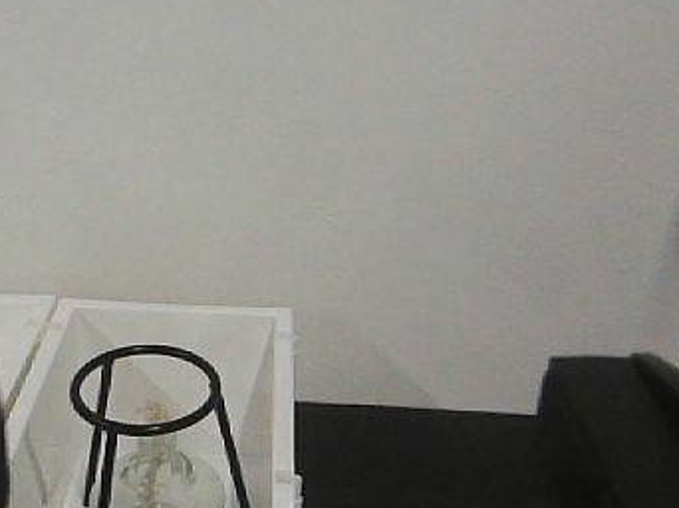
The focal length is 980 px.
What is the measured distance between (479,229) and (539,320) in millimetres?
88

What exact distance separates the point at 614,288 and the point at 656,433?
2.166 ft

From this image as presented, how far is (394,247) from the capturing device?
717 mm

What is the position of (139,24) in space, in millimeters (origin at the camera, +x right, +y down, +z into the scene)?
(-132, -152, 639)

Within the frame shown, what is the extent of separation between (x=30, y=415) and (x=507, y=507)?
321 millimetres

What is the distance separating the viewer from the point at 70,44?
0.643 m

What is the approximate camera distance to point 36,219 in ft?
2.290

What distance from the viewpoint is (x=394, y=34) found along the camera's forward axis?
25.52 inches

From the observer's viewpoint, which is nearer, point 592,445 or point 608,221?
point 592,445

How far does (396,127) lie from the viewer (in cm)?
67.7

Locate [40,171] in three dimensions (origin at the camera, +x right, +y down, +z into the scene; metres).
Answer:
(-0.210, -0.057, 0.682)

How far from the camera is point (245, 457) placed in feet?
2.084

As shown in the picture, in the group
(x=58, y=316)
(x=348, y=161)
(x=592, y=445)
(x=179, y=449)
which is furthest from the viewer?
(x=348, y=161)

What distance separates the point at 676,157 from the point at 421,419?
26.4 centimetres

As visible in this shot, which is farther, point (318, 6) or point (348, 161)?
point (348, 161)

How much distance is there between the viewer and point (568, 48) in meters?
0.657

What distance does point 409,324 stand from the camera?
74.6 cm

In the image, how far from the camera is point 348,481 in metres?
0.691

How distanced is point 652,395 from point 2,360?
24.24 inches

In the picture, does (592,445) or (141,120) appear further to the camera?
(141,120)

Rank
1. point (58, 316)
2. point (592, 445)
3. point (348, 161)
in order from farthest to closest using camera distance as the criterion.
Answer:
1. point (348, 161)
2. point (58, 316)
3. point (592, 445)

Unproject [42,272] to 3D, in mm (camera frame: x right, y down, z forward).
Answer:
(-218, 14, 717)

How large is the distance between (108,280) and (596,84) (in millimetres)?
371
